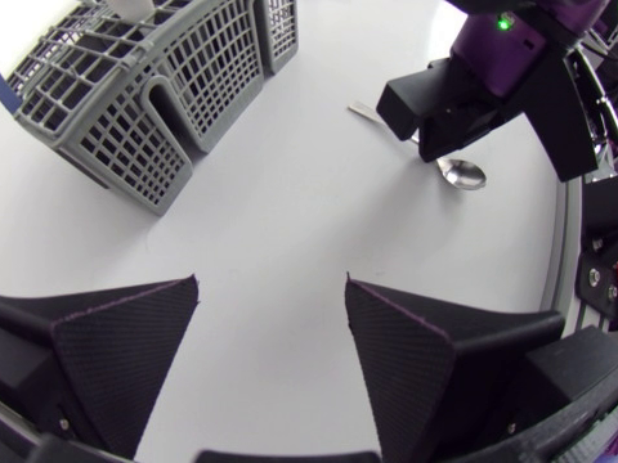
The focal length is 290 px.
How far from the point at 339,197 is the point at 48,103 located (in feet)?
0.651

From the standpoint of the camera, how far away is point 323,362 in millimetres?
181

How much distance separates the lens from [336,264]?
198 millimetres

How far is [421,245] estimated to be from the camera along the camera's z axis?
0.202 m

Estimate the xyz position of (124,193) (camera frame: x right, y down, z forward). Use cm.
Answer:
(-11.4, -2.2, 15.3)

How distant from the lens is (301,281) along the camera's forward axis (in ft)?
0.639

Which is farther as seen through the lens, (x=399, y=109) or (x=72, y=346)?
(x=399, y=109)

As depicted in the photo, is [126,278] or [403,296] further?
[126,278]

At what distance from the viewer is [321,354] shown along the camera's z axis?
18.2 cm

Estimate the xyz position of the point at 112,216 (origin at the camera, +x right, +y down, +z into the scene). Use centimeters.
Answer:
(-16.3, -1.0, 20.3)

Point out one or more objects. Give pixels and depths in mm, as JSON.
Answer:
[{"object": "worktop", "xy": [273, 220], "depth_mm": 205}]

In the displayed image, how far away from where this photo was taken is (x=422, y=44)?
26.1 cm

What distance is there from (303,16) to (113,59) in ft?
0.830

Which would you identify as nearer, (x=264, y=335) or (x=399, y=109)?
(x=399, y=109)

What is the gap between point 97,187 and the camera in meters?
0.210

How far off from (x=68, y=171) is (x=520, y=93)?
0.361 metres

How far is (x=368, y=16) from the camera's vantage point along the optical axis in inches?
10.70

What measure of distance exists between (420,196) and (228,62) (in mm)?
173
